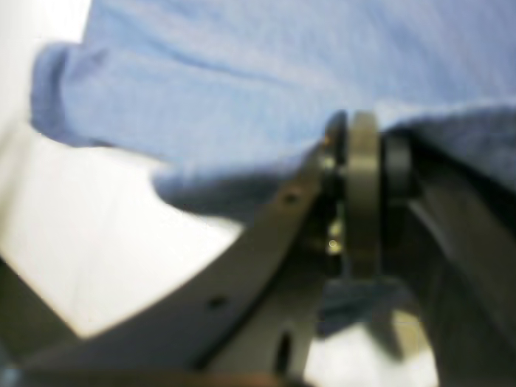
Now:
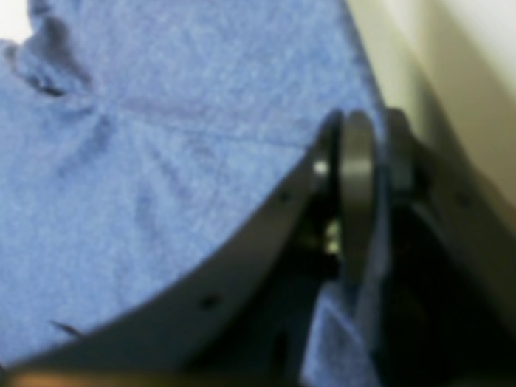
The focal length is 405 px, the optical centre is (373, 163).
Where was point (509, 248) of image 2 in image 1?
on the gripper
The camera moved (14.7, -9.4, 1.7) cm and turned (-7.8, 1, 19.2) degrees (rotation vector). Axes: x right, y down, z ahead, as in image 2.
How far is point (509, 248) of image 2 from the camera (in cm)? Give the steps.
Same point in image 1: it moves with the camera, so can't triangulate
Depth by eye: about 6.9 cm
